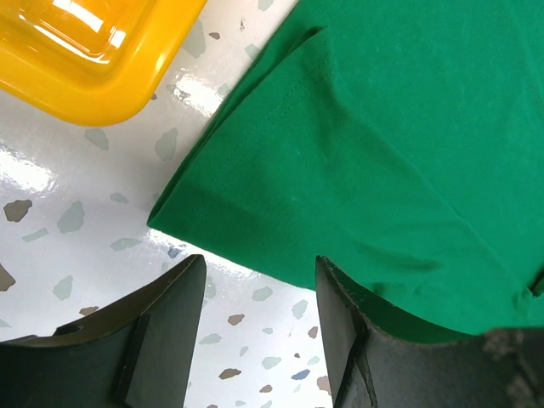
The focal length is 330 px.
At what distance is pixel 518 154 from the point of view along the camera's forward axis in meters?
0.275

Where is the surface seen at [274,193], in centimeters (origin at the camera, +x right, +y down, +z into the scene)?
(-0.2, -0.8, 19.5)

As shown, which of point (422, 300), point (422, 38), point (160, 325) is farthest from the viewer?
point (422, 300)

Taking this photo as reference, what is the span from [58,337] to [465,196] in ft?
0.922

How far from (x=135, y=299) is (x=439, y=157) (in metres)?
0.224

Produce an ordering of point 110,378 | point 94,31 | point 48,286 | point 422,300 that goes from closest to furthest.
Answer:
point 110,378
point 94,31
point 48,286
point 422,300

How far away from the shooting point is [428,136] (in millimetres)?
229

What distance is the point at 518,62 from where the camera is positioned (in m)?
0.241

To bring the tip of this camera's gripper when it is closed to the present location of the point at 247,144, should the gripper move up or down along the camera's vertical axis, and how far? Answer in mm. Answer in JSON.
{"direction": "up", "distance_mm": 58}

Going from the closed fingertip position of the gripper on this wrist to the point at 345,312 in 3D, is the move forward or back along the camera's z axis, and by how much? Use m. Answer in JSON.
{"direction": "back", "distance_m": 0.062}

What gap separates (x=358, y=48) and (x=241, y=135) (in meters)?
0.085

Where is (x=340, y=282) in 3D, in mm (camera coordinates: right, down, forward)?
(20, 25, 108)

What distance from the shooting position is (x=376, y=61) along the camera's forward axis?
19.5 centimetres

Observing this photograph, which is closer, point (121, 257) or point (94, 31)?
point (94, 31)

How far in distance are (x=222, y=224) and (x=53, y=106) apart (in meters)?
0.108

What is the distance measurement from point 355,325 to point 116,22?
14.9cm

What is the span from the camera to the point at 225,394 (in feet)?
0.761

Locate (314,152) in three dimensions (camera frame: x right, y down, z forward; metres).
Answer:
(0.022, -0.032, 0.196)

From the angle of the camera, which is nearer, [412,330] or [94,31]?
[412,330]

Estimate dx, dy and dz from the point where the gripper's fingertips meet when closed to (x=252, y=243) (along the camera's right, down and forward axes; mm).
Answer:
(-7, -2, 50)

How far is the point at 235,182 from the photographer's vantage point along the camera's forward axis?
7.19 inches

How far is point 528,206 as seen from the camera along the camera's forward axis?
1.005ft

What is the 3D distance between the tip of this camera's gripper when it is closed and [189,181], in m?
0.056

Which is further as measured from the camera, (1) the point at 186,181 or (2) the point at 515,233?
(2) the point at 515,233

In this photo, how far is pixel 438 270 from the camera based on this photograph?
0.281 metres

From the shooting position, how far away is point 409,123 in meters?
0.219

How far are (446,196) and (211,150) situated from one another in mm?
188
